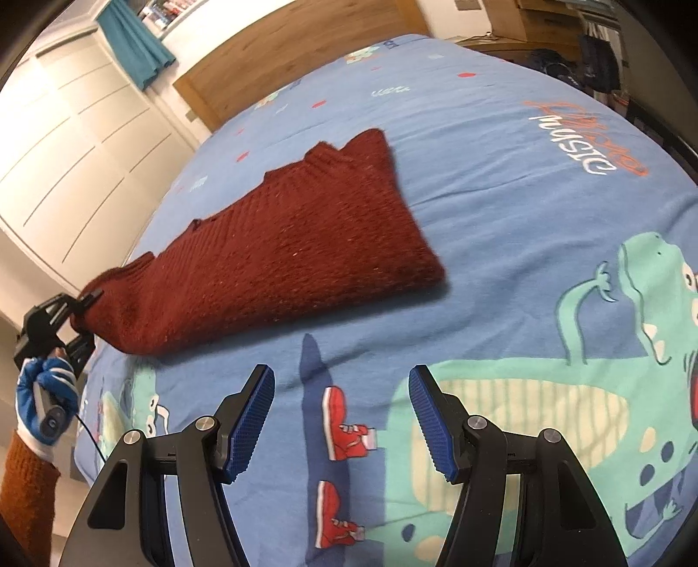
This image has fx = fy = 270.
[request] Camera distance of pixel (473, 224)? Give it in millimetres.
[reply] about 183mm
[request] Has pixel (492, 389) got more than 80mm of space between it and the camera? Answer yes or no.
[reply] yes
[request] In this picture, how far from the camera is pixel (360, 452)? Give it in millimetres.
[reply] about 139mm
